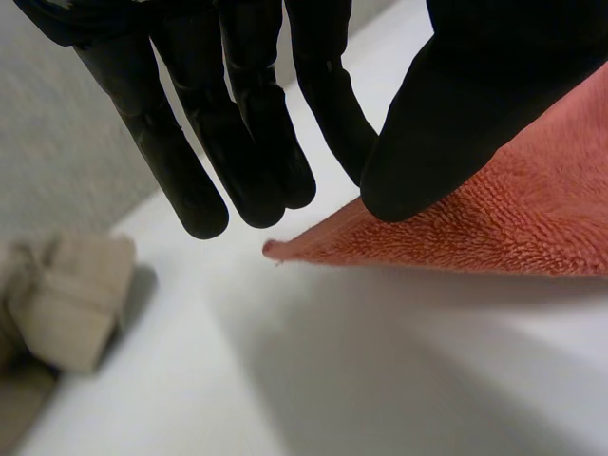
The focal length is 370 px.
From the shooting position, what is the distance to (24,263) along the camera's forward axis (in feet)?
0.724

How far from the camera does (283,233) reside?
10.51 inches

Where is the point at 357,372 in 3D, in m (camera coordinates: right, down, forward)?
(0.022, 0.059, 0.155)

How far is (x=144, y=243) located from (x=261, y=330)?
0.250 metres

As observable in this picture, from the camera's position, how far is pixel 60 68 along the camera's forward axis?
505 mm

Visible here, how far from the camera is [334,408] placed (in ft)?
0.487

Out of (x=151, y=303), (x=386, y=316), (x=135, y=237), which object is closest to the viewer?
(x=386, y=316)

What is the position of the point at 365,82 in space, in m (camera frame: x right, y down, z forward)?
(0.068, -0.169, 0.420)

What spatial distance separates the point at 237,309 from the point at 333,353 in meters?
0.078

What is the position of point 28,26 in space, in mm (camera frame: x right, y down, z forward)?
(-359, -267, 481)

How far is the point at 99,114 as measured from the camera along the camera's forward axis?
0.541 meters

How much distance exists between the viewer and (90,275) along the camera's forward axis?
24.6 centimetres

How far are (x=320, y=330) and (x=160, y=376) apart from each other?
0.103 metres

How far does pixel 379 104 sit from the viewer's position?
347 millimetres

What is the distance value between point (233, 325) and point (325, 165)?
0.519ft

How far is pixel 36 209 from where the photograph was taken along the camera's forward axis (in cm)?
53.2

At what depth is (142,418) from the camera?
0.195m

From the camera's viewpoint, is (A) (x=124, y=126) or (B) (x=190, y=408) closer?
(B) (x=190, y=408)

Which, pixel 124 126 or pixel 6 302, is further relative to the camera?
pixel 124 126

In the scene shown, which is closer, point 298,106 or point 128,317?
point 128,317

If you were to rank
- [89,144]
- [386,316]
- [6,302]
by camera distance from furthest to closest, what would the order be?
1. [89,144]
2. [6,302]
3. [386,316]

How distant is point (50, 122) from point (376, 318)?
0.552m

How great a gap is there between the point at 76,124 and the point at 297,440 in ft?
1.822
